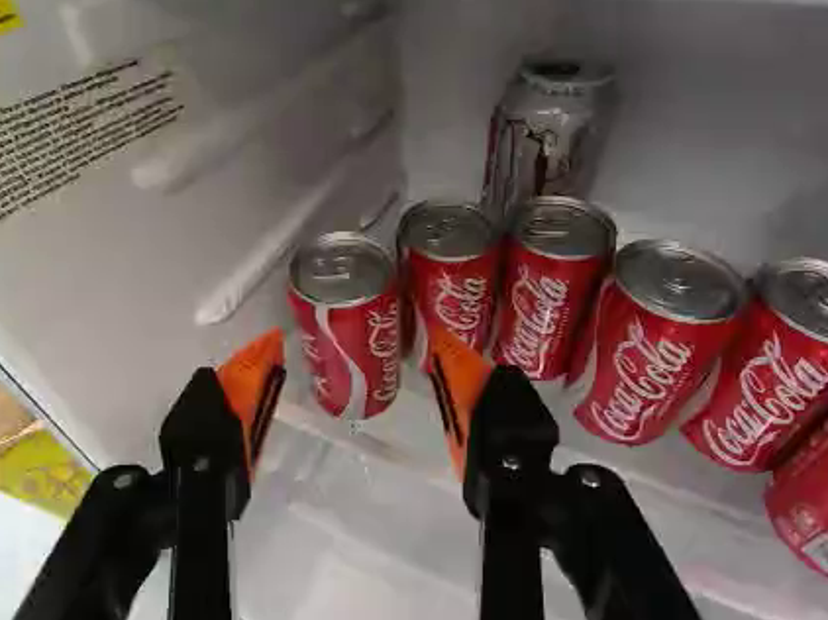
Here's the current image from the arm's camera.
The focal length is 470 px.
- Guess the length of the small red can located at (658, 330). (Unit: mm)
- 107 millimetres
